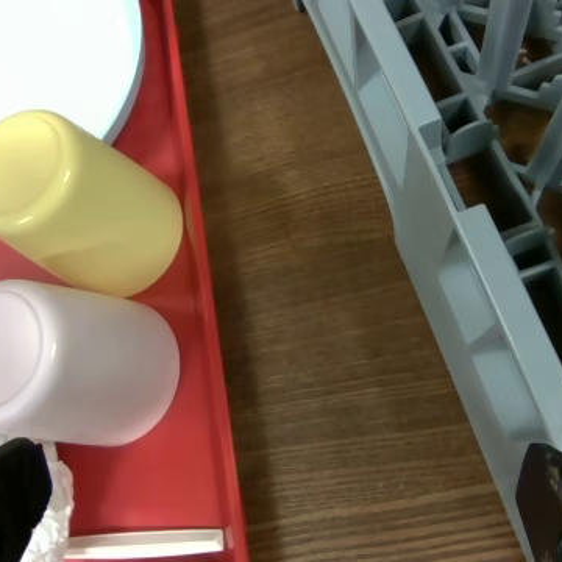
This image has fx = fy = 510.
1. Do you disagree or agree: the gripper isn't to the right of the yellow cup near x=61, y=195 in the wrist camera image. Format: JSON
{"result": "disagree"}
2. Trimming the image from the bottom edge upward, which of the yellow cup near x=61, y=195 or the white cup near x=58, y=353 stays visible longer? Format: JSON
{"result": "the yellow cup"}
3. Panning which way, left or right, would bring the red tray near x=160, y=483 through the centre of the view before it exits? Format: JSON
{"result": "left"}
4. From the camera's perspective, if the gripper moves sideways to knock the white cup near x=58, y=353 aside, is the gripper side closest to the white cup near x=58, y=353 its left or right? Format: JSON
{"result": "left"}
